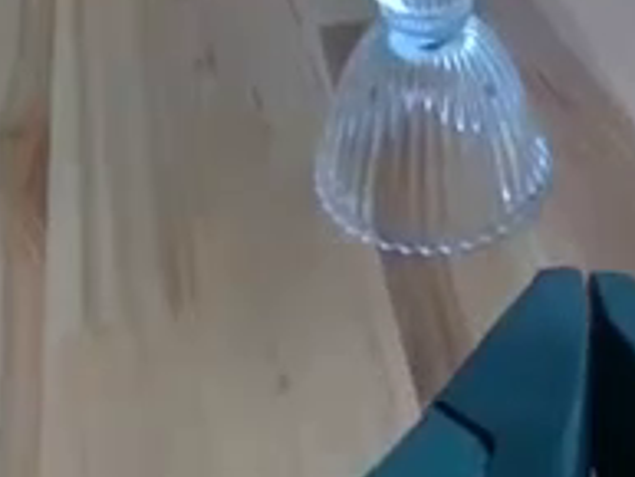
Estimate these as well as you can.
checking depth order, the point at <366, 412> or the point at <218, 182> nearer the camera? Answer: The point at <366, 412> is nearer the lens.
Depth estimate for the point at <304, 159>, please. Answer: Close to 327 millimeters.
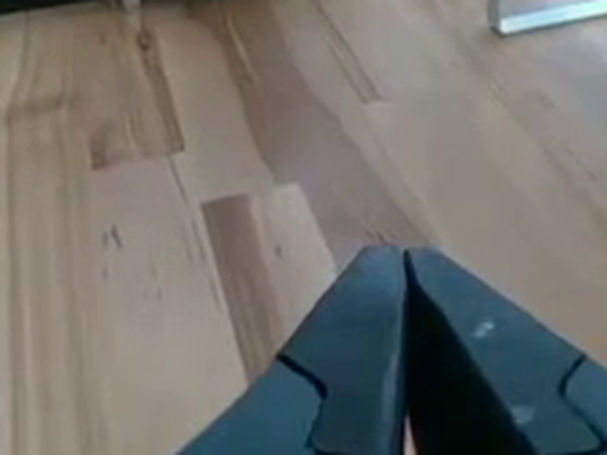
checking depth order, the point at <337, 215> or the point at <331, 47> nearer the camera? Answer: The point at <337, 215> is nearer the lens.
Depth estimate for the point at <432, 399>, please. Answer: Close to 89 millimeters.
